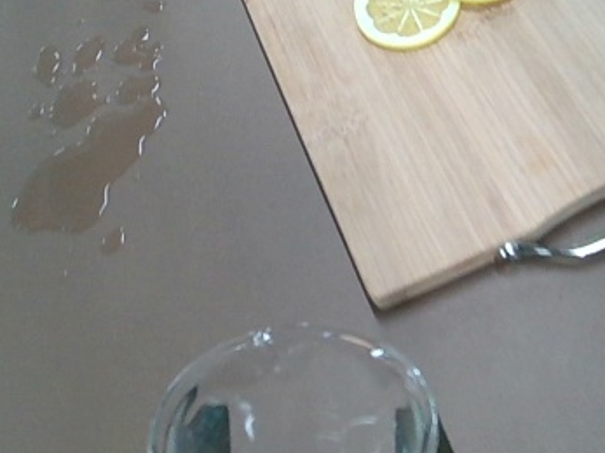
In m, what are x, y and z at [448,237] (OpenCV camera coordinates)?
(0.066, 0.005, 0.300)

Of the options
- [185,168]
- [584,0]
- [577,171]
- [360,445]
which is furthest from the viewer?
[185,168]

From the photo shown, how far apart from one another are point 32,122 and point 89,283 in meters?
0.123

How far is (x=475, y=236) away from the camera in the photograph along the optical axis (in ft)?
0.973

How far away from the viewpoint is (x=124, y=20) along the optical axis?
440 millimetres

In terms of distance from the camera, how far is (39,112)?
1.401 feet

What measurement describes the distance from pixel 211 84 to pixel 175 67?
3.0cm

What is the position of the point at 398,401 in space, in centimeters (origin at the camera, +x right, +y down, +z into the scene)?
(2.4, 4.4, 17.0)

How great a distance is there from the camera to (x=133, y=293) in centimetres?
35.5

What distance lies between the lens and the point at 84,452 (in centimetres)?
32.8

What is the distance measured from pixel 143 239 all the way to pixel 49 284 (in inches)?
2.21

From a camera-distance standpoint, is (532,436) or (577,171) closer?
(532,436)

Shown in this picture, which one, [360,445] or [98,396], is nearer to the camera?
[360,445]

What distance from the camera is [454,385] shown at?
0.291 m

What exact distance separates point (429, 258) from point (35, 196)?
23.5 centimetres

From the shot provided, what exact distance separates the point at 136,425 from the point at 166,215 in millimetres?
108

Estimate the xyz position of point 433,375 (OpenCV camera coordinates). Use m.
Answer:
(0.057, 0.065, 0.295)

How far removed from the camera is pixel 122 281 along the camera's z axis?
361mm

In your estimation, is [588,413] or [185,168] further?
[185,168]

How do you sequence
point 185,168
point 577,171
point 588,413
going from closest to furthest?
point 588,413 → point 577,171 → point 185,168

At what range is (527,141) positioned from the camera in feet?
1.007

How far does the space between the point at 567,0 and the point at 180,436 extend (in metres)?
0.296

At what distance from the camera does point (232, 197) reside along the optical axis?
362mm
